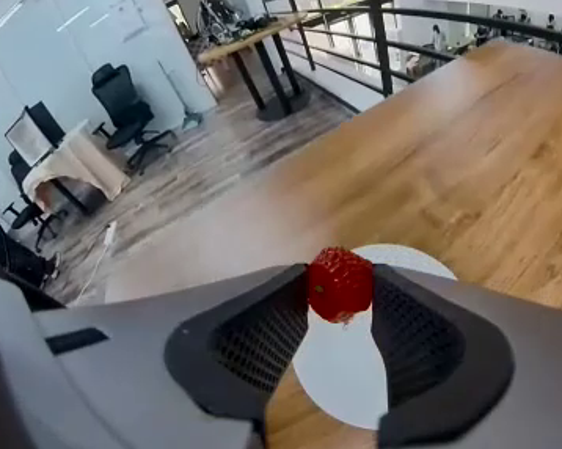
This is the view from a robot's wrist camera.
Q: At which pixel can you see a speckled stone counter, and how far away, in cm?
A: This image doesn't seem to have a speckled stone counter in it.
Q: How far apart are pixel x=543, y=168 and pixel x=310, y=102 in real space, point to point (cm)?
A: ~197 centimetres
